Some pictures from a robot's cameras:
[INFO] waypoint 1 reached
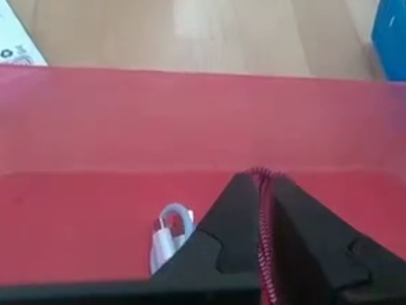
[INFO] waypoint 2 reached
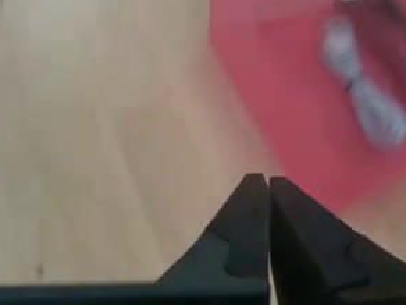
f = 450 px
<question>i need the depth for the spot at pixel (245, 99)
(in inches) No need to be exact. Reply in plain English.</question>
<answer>The spot at pixel (245, 99) sits 13 inches from the camera.</answer>
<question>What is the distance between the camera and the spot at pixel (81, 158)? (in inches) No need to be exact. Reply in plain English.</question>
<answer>In camera coordinates, the spot at pixel (81, 158) has a depth of 11 inches.</answer>
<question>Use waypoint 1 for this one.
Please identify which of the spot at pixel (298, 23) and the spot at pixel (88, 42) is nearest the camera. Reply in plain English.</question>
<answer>Between the spot at pixel (298, 23) and the spot at pixel (88, 42), the one that comes first in depth is the spot at pixel (88, 42).</answer>
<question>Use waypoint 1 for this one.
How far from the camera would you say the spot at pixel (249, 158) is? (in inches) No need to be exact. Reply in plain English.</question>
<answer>From the lens, the spot at pixel (249, 158) is about 10 inches away.</answer>
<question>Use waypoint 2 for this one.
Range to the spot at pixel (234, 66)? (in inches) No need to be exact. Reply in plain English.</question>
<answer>The distance from the camera to the spot at pixel (234, 66) comes out to 13 inches.</answer>
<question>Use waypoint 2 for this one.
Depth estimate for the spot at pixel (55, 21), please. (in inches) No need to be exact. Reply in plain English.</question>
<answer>The distance from the camera to the spot at pixel (55, 21) comes out to 13 inches.</answer>
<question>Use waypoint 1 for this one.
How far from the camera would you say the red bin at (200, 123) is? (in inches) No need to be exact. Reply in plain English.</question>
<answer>Looking through the camera, the red bin at (200, 123) is about 9 inches away.</answer>
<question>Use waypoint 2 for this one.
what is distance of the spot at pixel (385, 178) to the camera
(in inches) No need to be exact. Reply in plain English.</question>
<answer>The range from the camera to the spot at pixel (385, 178) is 12 inches.</answer>
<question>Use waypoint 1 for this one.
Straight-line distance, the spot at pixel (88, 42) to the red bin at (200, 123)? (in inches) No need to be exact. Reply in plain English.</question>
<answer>The spot at pixel (88, 42) and the red bin at (200, 123) sit about 5 inches from each other.</answer>
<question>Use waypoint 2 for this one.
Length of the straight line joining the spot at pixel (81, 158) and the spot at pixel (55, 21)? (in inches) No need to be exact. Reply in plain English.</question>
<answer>A straight line from the spot at pixel (81, 158) to the spot at pixel (55, 21) would be 5 inches long.</answer>
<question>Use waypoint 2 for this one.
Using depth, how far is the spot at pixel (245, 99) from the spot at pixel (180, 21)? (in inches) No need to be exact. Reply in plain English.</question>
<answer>The spot at pixel (245, 99) and the spot at pixel (180, 21) are 3 inches apart.</answer>
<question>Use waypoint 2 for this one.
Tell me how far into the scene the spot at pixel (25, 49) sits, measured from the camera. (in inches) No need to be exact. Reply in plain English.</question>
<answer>The camera is separated from the spot at pixel (25, 49) by 12 inches.</answer>
